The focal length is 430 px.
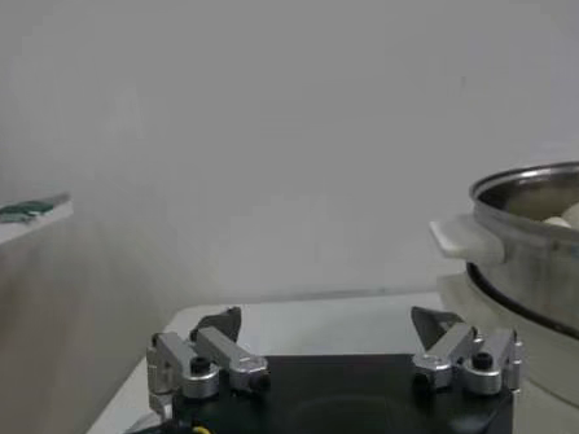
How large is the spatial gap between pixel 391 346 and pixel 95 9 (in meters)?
0.639

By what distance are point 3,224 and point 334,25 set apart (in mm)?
497

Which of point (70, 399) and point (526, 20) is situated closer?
point (526, 20)

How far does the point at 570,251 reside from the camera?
25.6 centimetres

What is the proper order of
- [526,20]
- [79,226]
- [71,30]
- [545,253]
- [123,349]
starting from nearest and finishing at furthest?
[545,253] < [526,20] < [71,30] < [79,226] < [123,349]

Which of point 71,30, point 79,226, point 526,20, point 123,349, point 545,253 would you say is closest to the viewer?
point 545,253

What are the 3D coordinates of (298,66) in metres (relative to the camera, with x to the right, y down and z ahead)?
(0.014, -0.220, 0.622)

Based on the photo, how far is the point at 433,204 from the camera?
65.4cm

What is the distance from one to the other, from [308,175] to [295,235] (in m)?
0.100

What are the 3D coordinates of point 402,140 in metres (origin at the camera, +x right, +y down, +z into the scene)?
(0.170, -0.115, 0.634)

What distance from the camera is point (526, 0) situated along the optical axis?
1.854 ft

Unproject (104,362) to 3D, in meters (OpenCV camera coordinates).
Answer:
(-0.339, 0.265, 0.790)

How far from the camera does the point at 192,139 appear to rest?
668 millimetres

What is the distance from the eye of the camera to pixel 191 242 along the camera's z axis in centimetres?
71.3

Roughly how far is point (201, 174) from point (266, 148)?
0.112 metres

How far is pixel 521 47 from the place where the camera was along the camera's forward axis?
22.89 inches

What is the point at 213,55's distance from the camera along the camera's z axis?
632 millimetres

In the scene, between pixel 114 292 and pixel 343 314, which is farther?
pixel 114 292

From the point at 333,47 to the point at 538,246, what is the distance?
0.437 metres

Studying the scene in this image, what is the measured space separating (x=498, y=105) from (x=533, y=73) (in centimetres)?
6.3

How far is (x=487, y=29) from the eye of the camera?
1.903 feet

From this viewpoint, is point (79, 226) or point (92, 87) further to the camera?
point (79, 226)

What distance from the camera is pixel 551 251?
0.269 m
